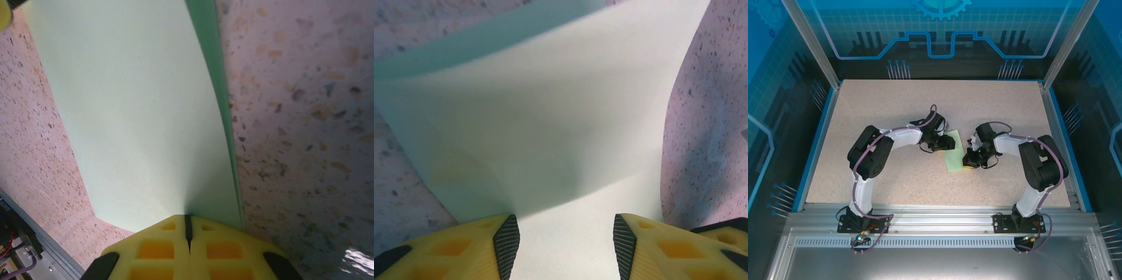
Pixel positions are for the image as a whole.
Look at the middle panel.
Work out how far the paper at (549,116) is from the camera's viewpoint.
[1] 3.7 inches [2] 6.3 inches
=> 1
which one is more distant the spot at pixel (568,70) or the spot at pixel (717,139)
[1] the spot at pixel (568,70) [2] the spot at pixel (717,139)
=> 2
How far away from the viewer does the spot at pixel (597,51) sit?
[1] 1.9 inches [2] 3.9 inches [3] 0.4 inches [4] 0.9 inches
=> 2
Distance of the spot at pixel (470,66) from the lens?
[1] 1.4 inches [2] 2.9 inches
=> 2
Compute the depth of the spot at pixel (393,107) in camera coordinates.
[1] 2.6 inches [2] 1.5 inches
=> 1
depth of the spot at pixel (480,257)
[1] 4.7 inches [2] 2.5 inches [3] 8.9 inches
=> 2
What's the 3D distance the paper at (549,116) to the spot at pixel (393,107)?
[1] 2.1 inches [2] 1.2 inches [3] 0.7 inches
=> 1
What's the depth to the spot at pixel (472,254)?
[1] 2.4 inches [2] 0.5 inches [3] 0.9 inches [4] 1.5 inches
=> 1
